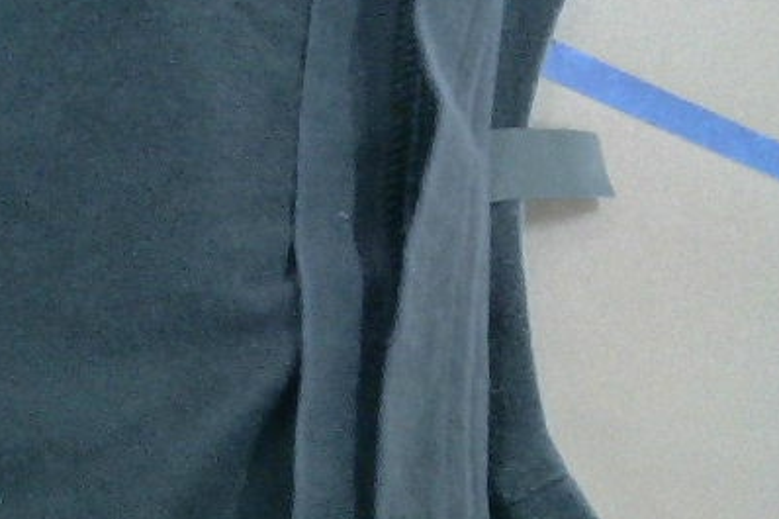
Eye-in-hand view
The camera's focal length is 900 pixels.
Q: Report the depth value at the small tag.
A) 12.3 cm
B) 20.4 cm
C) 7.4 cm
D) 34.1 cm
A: B
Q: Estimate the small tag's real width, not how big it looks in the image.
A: 1.6 cm
